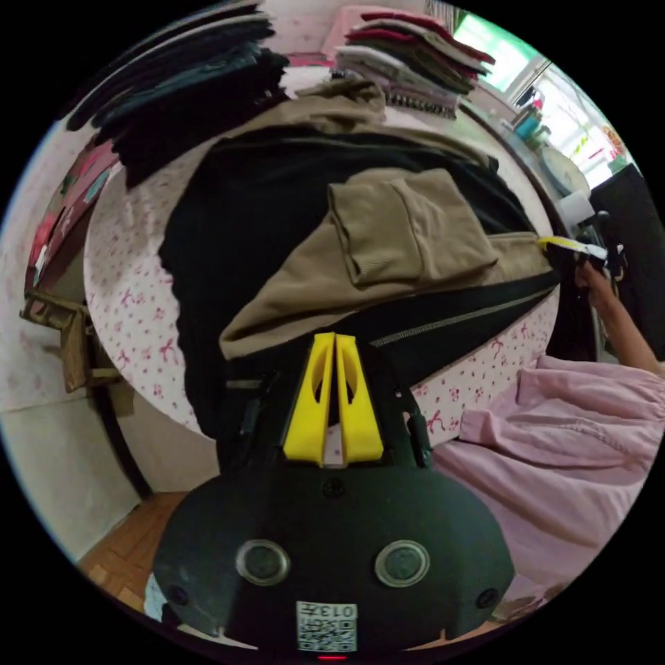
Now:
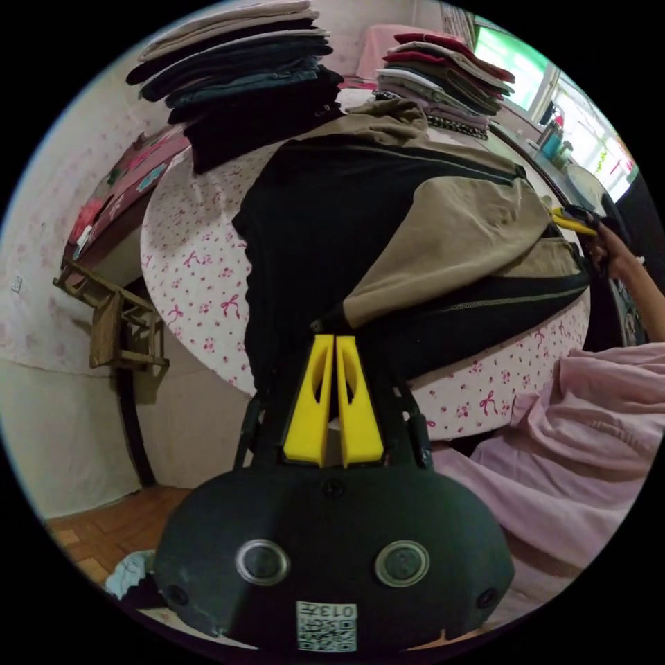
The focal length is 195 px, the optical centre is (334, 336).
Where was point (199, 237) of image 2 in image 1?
[131, 271]
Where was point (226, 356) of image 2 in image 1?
[174, 402]
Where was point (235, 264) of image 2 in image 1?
[166, 303]
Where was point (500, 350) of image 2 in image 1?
[449, 369]
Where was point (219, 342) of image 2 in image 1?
[165, 389]
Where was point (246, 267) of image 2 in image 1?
[175, 307]
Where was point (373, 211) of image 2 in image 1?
[305, 223]
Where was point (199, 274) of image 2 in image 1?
[136, 316]
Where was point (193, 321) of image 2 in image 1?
[139, 368]
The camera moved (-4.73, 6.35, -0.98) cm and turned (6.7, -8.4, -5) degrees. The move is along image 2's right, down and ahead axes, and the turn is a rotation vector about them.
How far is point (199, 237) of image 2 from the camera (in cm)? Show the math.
Match in image 1: (131, 271)
Lens distortion: too large to triangulate
Depth ≈ 25.2 cm
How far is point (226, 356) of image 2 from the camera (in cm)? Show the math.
Match in image 1: (174, 402)
Lens distortion: too large to triangulate
Depth ≈ 21.3 cm
